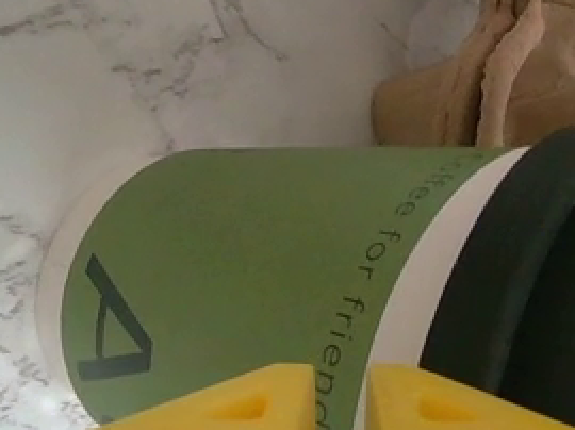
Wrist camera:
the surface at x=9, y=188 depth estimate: 0.170 m
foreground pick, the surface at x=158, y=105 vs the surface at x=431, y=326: the surface at x=431, y=326
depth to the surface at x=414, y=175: 0.132 m
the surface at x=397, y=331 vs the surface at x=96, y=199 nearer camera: the surface at x=397, y=331
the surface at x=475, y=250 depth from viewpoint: 0.112 m
